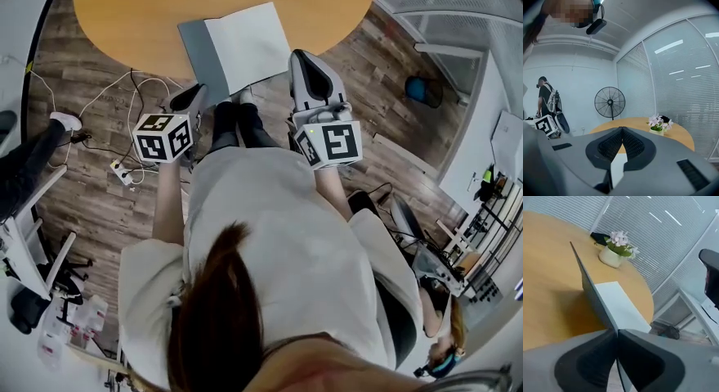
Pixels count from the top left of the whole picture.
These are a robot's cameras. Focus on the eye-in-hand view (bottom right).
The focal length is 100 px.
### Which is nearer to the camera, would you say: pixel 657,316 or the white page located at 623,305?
white page located at 623,305

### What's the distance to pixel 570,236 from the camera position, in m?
0.515

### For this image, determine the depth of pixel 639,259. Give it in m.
1.144

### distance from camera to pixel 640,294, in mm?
513

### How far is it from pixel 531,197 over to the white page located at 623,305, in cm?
134.9

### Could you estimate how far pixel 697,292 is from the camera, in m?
1.602

